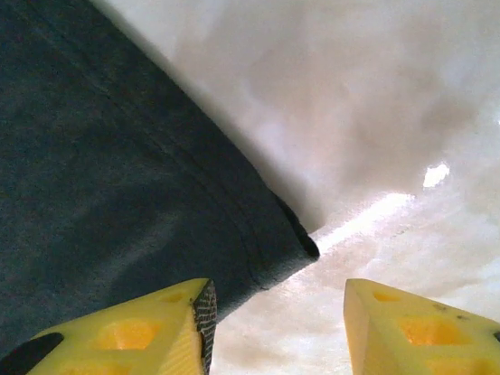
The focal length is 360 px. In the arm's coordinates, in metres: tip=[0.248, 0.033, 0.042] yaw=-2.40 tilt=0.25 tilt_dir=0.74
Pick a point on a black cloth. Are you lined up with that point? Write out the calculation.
Black cloth: at (123, 198)
Going straight down, the gripper lands at: (303, 221)
Gap right in the image ≈ -0.071 m
Gap up in the image ≈ 0.000 m
Image right, in the arm's axes = (cos(yaw), sin(yaw)) = (cos(-2.40), sin(-2.40)) = (-0.737, -0.675)
Image up, in the arm's axes = (-sin(yaw), cos(yaw)) = (0.675, -0.737)
Move = gap right × image right + gap up × image up = -0.071 × (-0.737, -0.675) + 0.000 × (0.675, -0.737) = (0.052, 0.048) m
New position = tip + move = (0.248, 0.033) + (0.052, 0.048) = (0.300, 0.081) m
Distance to move = √(0.052² + 0.048²) = 0.071 m
Lined up (within 0.02 m)? 0.071 ≥ 0.02, so no
